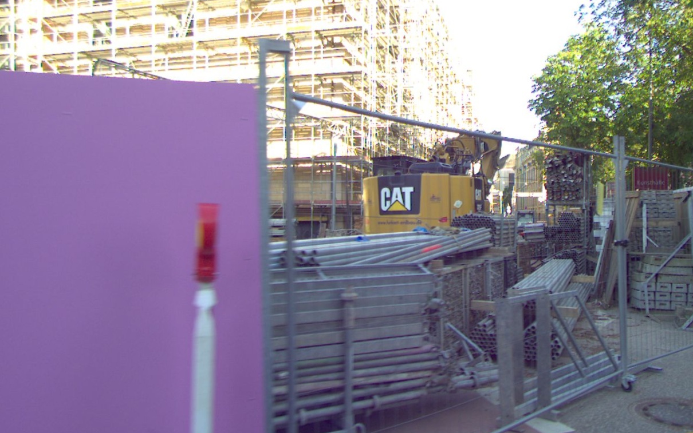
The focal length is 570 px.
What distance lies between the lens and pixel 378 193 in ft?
44.4

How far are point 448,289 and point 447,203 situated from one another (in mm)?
7181

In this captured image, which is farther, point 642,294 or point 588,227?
point 588,227

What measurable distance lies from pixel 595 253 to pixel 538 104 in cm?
1961

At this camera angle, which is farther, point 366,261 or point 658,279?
point 658,279

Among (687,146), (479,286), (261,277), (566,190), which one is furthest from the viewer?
(687,146)

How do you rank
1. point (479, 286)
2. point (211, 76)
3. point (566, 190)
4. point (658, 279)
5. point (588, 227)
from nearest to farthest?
point (211, 76) → point (479, 286) → point (658, 279) → point (566, 190) → point (588, 227)

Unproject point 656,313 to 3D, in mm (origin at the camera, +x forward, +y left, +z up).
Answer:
(8118, -4649, -1404)

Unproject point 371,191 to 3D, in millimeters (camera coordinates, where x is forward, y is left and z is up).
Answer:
(13757, -625, 582)

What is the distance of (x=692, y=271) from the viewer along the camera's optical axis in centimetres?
848

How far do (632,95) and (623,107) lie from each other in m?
2.54

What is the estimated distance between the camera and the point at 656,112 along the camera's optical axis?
25.7 meters

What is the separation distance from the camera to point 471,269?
638cm

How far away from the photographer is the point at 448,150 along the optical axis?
1526 cm

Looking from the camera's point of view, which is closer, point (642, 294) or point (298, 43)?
point (298, 43)

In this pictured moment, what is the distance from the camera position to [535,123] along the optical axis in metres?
37.5

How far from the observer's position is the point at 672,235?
32.1 feet

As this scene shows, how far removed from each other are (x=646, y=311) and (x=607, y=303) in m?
0.78

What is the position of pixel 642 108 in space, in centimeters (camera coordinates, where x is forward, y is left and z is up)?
(2600, -1422, 500)

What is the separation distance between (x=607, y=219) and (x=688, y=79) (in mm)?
14304

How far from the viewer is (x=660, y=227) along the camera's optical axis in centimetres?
987

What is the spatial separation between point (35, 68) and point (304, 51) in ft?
3.44

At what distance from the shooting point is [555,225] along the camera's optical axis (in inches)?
484
